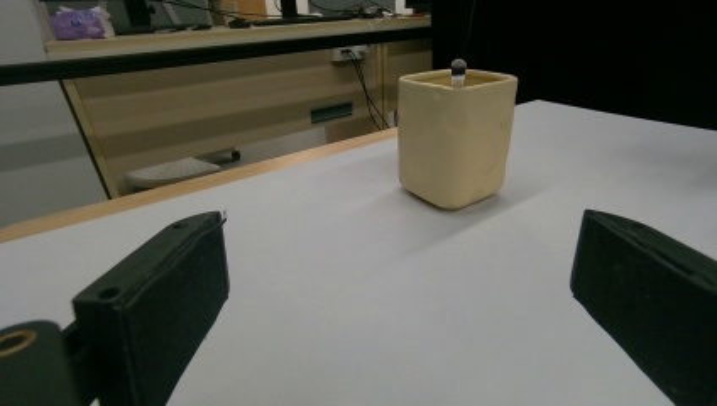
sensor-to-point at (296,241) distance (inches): 11.9
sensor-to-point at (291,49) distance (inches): 44.3
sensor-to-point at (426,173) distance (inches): 12.8
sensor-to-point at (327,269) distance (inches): 10.5
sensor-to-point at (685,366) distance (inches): 2.6
